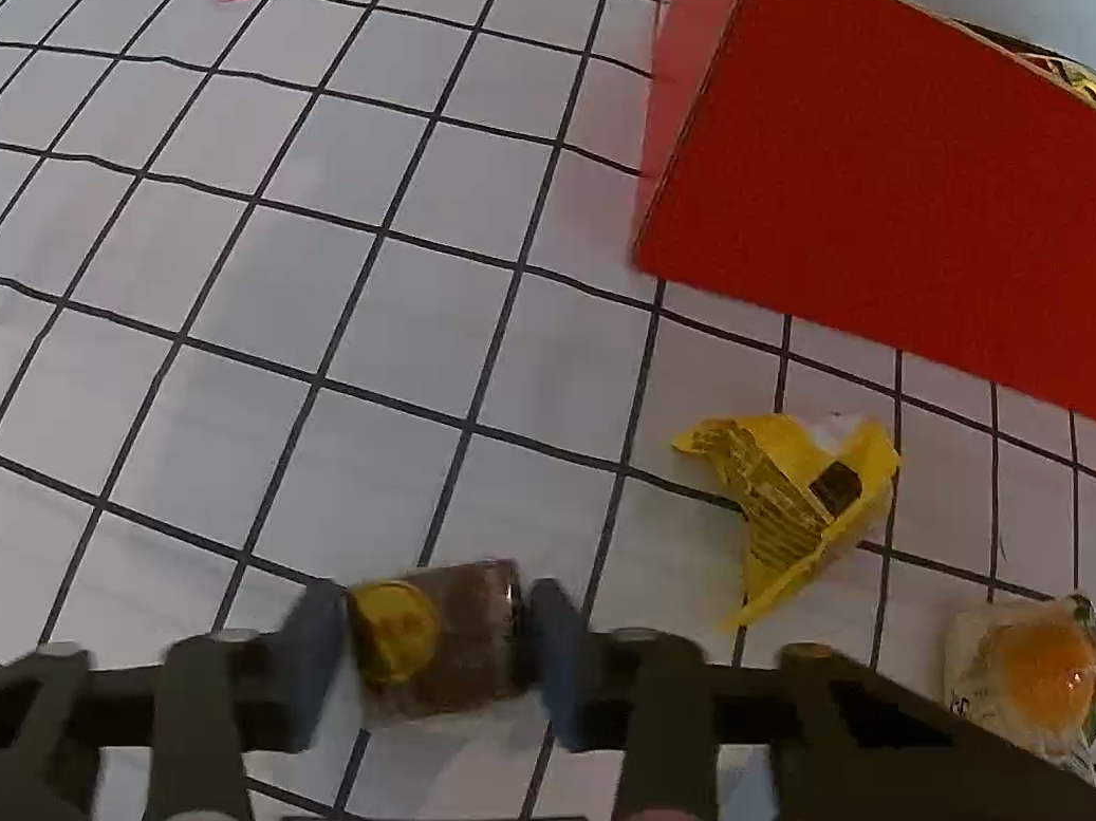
distance the red box located at (850, 161) to the yellow round label located at (403, 628) (millimetres)	132
the yellow round label width across (millimetres)	14
camera range to the yellow round label (millimetres)	136
